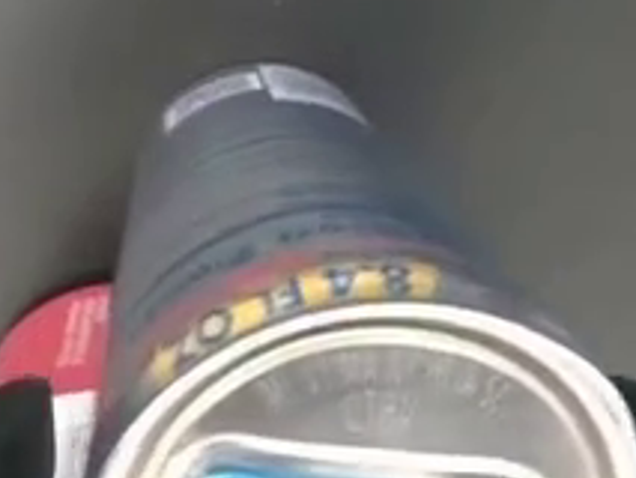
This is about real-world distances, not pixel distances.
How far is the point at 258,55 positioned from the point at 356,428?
0.434 feet

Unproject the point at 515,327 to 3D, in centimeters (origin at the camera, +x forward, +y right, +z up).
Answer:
(7.8, 1.5, -0.7)

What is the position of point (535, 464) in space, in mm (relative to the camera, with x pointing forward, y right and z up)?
(81, 18, -18)

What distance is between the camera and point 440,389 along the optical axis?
7.9 centimetres

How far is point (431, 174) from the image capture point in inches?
8.30

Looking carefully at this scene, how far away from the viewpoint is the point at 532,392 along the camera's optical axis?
80 mm

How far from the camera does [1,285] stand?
20.7cm

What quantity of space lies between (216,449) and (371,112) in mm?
137

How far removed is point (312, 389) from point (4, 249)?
144 millimetres

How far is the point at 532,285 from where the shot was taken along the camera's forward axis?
0.22 metres

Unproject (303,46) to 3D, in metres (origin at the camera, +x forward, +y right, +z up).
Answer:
(0.199, -0.004, 0.039)

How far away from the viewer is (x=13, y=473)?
96 millimetres

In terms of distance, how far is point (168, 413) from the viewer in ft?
0.25

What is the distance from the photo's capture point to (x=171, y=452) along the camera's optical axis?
0.250 feet

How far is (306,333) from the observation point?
0.251ft

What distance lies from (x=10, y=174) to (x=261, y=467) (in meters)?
0.14
